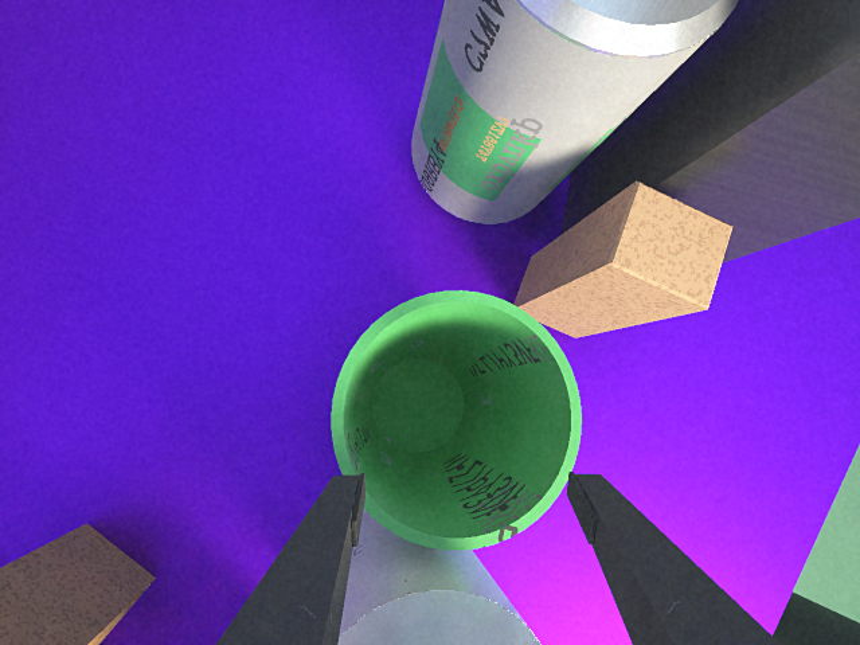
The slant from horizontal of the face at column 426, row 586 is 90°.
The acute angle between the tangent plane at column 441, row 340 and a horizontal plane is 79°.
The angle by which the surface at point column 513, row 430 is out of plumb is 6°.
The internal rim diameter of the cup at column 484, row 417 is 5.9 centimetres.
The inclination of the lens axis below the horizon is 79°.
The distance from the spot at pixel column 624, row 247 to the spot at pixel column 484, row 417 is 8.6 centimetres.
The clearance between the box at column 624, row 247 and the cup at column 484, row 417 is 2.5 centimetres.
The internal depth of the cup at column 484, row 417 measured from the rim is 8.2 centimetres.
